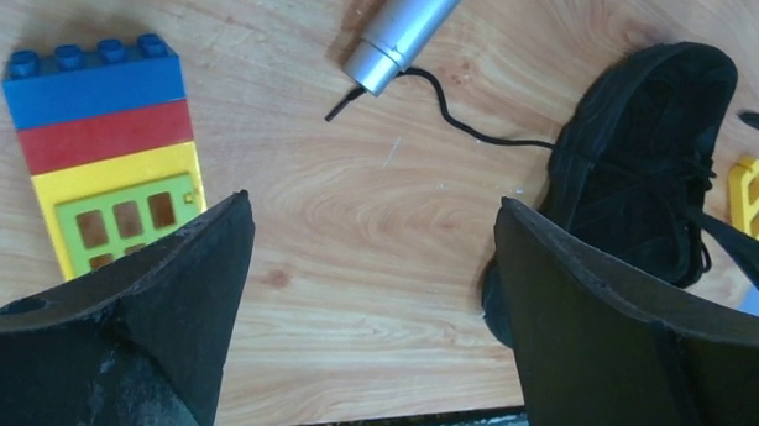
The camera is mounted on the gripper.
> Which is horizontally closer to the image's left edge, the shoe or the yellow block @ (64,187)?
The yellow block
> To widen the gap between the shoe and the yellow block @ (64,187) by moving only the yellow block @ (64,187), should it be shoved right or left in the image?
Left
> Towing the yellow block @ (64,187) and the shoe away from the lens together, is the yellow block @ (64,187) the trailing one?
Yes
